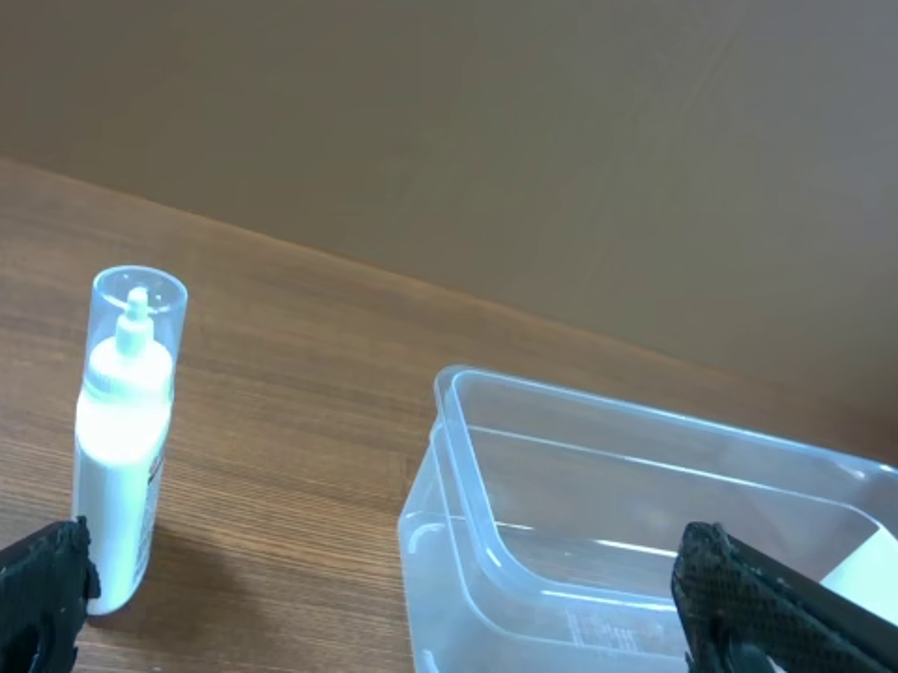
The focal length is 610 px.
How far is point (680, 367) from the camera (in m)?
0.660
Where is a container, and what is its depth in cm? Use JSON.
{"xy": [565, 479], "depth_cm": 34.6}
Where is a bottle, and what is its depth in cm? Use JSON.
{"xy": [137, 305], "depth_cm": 19.8}
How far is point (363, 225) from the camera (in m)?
0.592
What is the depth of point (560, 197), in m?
0.580
